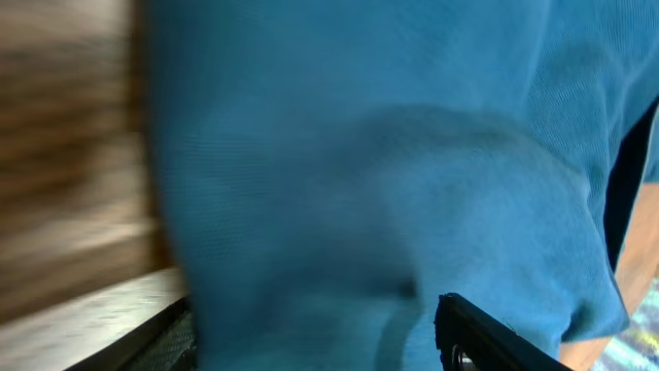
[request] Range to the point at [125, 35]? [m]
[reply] 0.082
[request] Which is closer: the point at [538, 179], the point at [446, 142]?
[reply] point at [446, 142]
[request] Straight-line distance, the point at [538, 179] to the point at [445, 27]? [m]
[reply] 0.079
